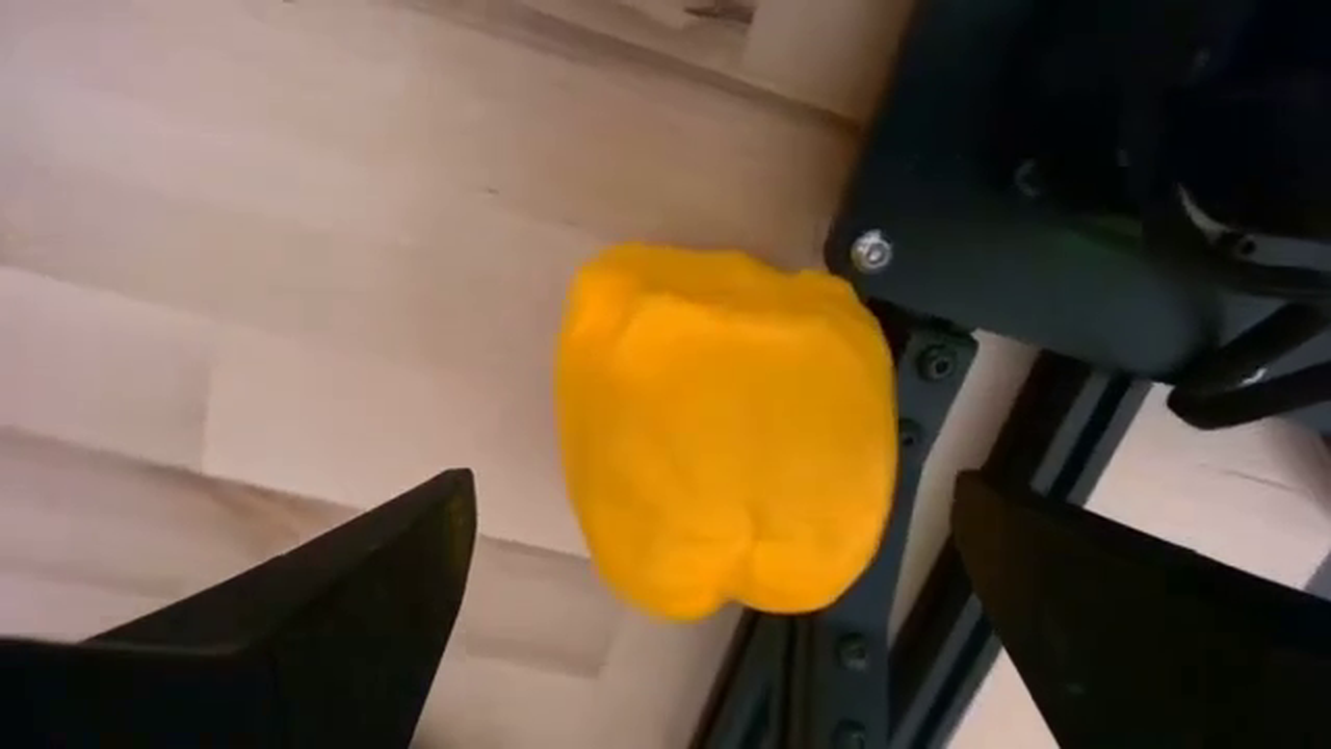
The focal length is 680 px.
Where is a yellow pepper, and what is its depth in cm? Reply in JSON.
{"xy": [726, 425], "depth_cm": 12.3}
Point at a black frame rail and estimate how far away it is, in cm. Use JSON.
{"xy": [1080, 429], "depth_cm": 18.3}
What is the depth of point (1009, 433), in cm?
19.1
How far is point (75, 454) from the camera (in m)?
0.179
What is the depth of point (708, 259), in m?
0.146
